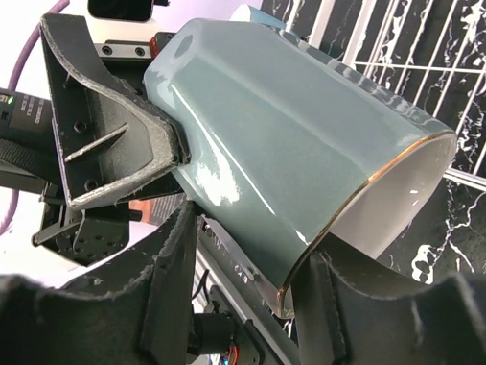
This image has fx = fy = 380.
My fingers vs the blue-grey cup at x=306, y=151: how far apart, left to right? Roughly is fine.
19 millimeters to the right
